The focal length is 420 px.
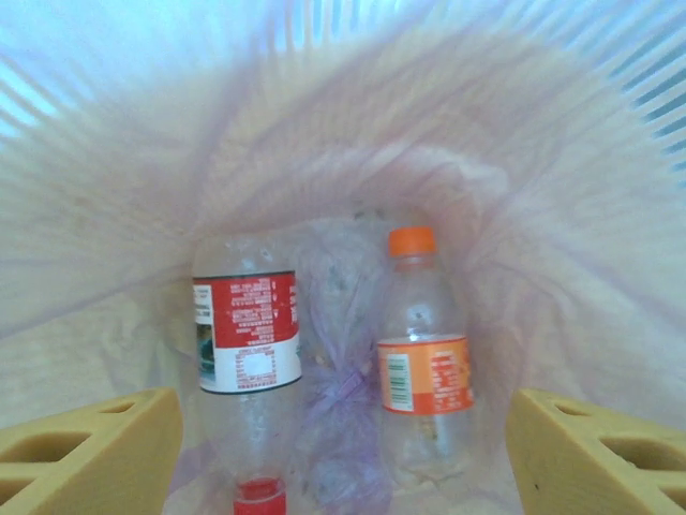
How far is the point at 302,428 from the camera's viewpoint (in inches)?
11.33

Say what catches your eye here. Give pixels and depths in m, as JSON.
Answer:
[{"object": "orange-capped bottle", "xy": [423, 370], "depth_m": 0.247}, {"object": "red-labelled bottle", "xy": [247, 333], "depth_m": 0.231}]

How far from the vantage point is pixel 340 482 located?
0.285 metres

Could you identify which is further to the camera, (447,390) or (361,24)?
(447,390)

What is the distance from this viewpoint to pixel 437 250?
0.953 feet

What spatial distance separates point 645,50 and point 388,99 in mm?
76

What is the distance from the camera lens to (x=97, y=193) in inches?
5.86

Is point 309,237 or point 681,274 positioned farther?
point 309,237

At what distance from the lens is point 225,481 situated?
25.9cm

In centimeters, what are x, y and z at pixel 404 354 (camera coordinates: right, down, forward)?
(3.8, 5.9, 25.2)

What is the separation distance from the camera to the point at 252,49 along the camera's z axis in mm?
109

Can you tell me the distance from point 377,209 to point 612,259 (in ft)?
0.545

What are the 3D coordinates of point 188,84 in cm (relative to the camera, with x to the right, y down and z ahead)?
(-4.1, -4.6, 11.3)

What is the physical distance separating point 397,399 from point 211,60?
0.211 metres

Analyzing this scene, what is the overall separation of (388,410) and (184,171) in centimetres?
18.6

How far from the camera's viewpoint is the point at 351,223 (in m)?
0.314

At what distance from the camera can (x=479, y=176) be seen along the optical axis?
0.210 m

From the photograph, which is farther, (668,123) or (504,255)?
(504,255)
